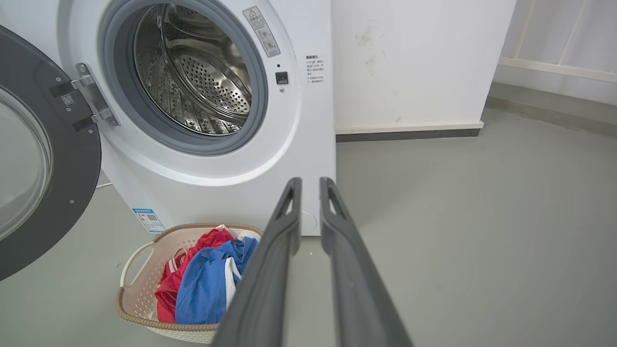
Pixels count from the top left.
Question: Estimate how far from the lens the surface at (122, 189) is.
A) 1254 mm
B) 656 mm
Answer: B

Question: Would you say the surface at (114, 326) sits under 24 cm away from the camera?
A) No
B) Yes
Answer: A

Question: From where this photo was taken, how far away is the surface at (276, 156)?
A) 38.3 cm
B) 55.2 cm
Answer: B

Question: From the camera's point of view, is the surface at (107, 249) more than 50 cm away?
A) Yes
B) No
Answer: A

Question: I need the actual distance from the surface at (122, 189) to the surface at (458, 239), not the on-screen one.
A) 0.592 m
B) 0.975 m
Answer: B

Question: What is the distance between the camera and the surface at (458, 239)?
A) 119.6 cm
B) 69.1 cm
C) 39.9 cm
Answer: B

